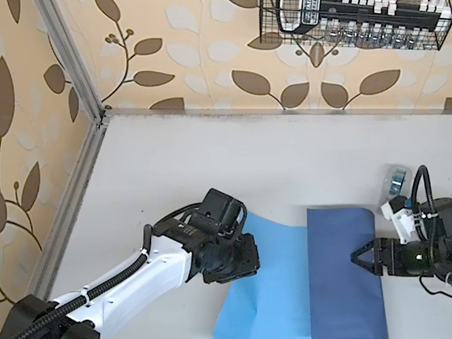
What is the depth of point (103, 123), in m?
1.25
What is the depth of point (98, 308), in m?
0.47
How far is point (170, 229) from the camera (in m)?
0.63
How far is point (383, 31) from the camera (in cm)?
89.3
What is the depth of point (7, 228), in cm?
89.4
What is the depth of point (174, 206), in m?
0.84
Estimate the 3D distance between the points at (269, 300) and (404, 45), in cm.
56.7
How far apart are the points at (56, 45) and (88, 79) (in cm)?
12.9
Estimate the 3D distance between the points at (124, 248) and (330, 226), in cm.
45.3
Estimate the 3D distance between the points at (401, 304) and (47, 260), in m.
0.77
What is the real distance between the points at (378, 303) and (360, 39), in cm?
50.1
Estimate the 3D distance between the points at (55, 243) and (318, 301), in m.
0.62
